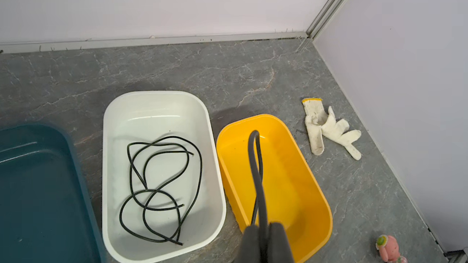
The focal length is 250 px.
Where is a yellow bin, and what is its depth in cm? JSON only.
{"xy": [296, 201], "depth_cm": 50.2}
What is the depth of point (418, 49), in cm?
62.8
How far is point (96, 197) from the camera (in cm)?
37.5
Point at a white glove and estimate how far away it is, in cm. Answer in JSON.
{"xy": [315, 117], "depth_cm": 64.2}
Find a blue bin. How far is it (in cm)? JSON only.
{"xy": [5, 257], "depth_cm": 30.4}
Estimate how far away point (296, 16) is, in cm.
78.6
